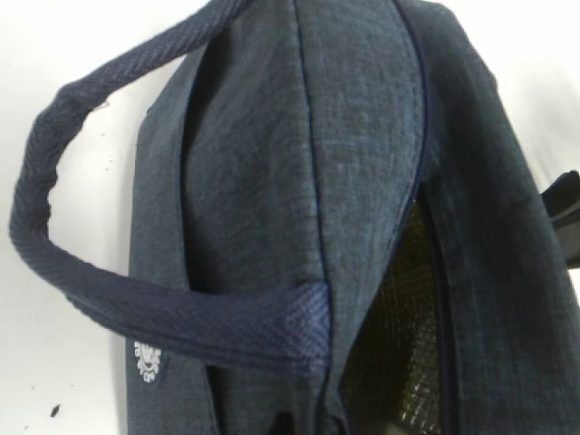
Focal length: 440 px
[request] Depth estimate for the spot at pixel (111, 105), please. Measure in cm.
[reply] 35.0
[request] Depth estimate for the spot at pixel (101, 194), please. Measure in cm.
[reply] 32.4
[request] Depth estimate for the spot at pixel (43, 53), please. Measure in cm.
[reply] 34.6
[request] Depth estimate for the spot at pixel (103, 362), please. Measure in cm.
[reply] 28.9
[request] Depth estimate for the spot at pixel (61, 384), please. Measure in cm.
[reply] 27.8
